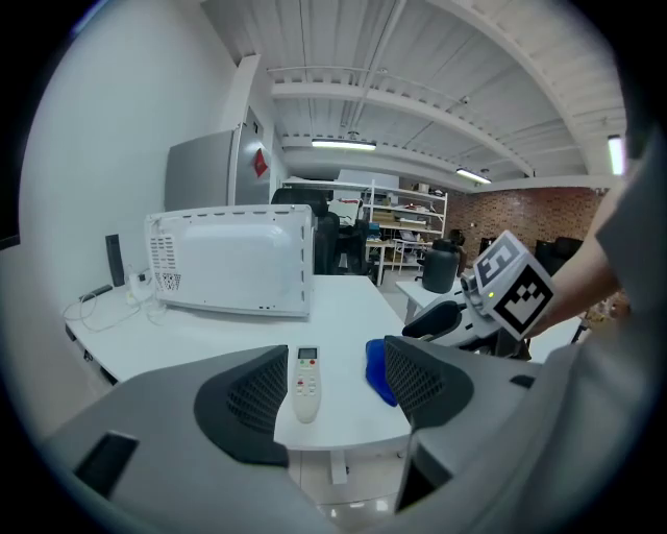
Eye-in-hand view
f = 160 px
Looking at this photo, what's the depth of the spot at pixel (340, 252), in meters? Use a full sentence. The estimated depth of the spot at pixel (340, 252) from the camera is 1.749 m.
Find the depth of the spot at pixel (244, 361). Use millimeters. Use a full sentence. Along the camera's viewing axis, the spot at pixel (244, 361) is 56 mm out.
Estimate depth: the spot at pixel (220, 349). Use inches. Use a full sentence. The depth of the spot at pixel (220, 349) is 9.4 in.
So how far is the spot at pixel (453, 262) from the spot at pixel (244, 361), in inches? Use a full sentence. The distance of the spot at pixel (453, 262) from the spot at pixel (244, 361) is about 27.3 in.
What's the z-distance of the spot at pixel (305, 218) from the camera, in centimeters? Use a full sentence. From the viewpoint of this photo, the spot at pixel (305, 218) is 29.7 cm away.
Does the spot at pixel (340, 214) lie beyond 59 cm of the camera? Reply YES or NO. YES
